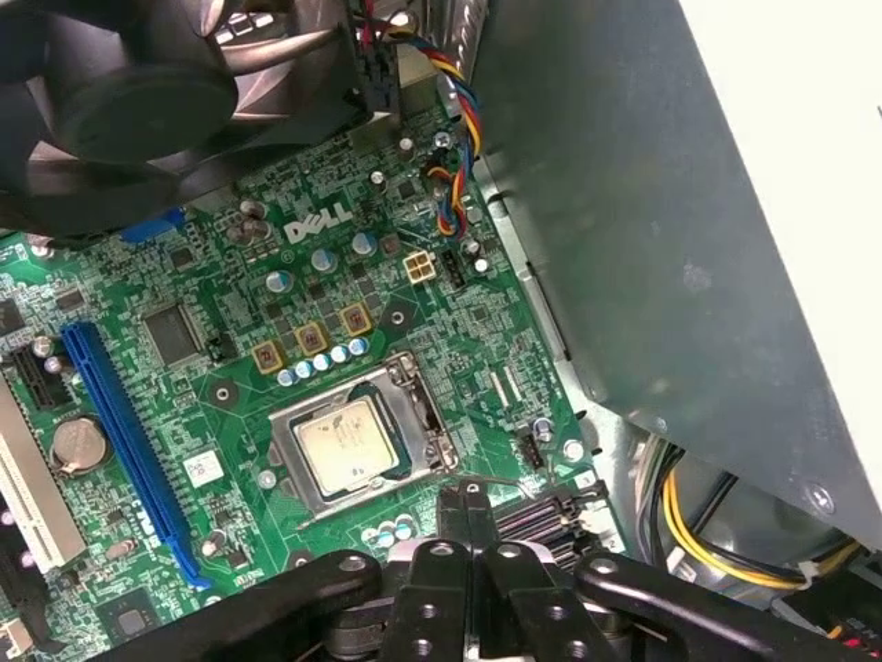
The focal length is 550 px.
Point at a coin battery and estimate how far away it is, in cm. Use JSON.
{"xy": [76, 444], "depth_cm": 20.8}
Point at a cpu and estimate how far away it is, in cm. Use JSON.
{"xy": [347, 448], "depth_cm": 21.2}
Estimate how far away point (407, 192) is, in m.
0.213
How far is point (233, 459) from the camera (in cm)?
21.7
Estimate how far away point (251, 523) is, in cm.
21.8
